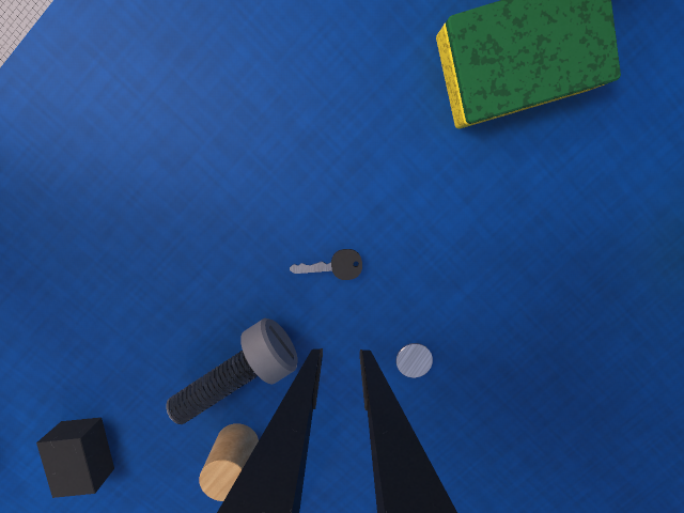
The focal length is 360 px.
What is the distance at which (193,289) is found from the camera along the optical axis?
241 mm

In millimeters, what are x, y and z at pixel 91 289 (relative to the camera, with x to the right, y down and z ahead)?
(-165, 21, 239)

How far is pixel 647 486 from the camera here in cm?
27.9

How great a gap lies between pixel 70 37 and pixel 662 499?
0.52 meters

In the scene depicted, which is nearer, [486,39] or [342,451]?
[486,39]

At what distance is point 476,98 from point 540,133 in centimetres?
5.9

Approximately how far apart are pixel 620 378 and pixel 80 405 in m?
0.38

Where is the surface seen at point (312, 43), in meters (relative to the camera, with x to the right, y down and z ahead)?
(-0.017, -0.126, 0.214)

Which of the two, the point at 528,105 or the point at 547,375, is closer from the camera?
the point at 528,105

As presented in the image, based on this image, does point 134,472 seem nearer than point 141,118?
No

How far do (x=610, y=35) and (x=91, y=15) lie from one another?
0.29 meters

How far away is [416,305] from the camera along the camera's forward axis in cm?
24.7

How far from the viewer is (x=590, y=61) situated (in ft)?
0.64

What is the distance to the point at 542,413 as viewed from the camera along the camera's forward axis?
0.27 m

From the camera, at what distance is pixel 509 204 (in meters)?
0.23

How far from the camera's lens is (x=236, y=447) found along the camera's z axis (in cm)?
23.8

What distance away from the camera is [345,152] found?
0.743 feet
